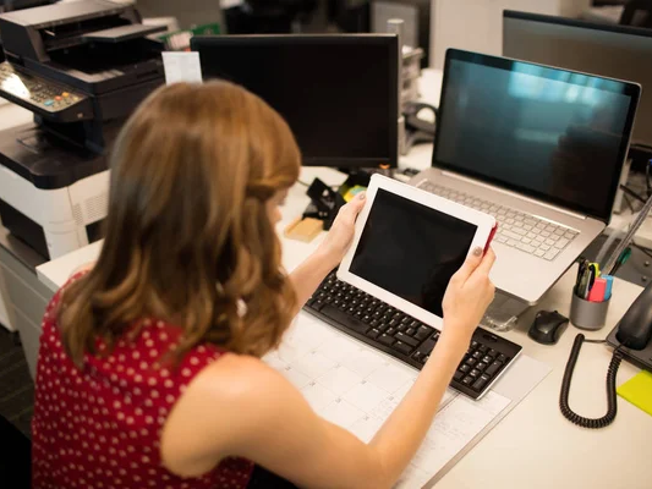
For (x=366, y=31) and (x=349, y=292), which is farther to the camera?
(x=366, y=31)

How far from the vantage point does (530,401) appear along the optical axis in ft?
3.71

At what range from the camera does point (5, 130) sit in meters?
2.02

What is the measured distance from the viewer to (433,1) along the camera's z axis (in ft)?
11.4

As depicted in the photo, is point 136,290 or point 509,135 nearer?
point 136,290

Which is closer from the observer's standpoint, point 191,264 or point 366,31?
point 191,264

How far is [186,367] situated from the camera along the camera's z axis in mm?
796

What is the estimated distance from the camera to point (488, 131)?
150 centimetres

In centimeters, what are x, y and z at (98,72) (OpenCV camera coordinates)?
(-62, -47, 180)

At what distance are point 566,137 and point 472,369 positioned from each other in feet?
1.80

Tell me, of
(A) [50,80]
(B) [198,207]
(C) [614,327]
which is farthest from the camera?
(A) [50,80]

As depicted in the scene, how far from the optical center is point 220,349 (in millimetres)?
825

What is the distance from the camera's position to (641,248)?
1.60 meters

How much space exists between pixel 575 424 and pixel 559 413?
0.03 m

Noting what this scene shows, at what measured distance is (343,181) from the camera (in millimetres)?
1904

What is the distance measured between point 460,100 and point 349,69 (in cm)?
27

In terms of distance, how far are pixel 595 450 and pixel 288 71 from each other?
1.07 meters

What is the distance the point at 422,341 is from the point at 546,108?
574 millimetres

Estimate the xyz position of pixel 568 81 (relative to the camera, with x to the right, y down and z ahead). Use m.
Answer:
(0.49, -0.33, 1.34)

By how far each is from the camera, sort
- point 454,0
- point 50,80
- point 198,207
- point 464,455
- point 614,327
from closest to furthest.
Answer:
point 198,207, point 464,455, point 614,327, point 50,80, point 454,0

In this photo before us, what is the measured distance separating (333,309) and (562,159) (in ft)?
1.91

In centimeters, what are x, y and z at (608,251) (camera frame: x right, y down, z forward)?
(69, 2, 160)

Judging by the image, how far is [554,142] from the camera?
4.58 feet
